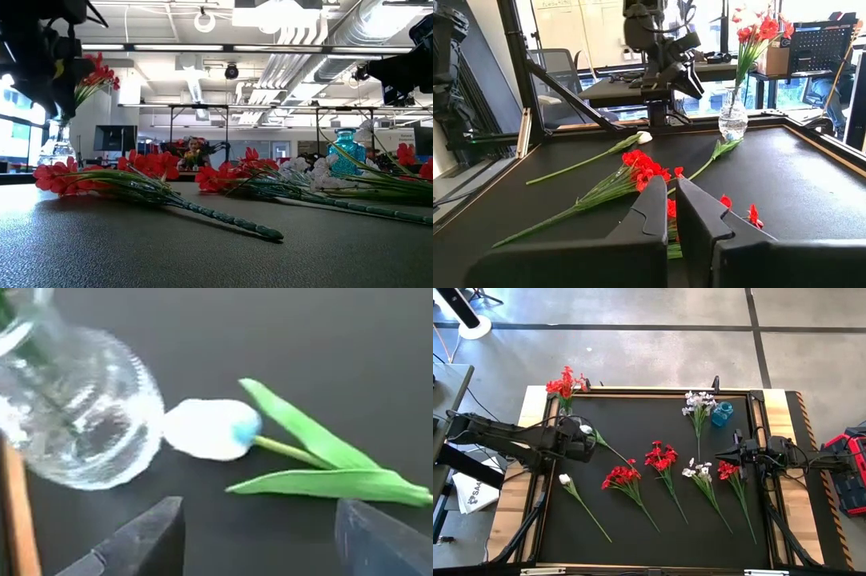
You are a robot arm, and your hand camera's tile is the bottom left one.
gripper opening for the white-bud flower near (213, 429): 3.3 centimeters
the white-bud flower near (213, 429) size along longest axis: 5.1 centimeters
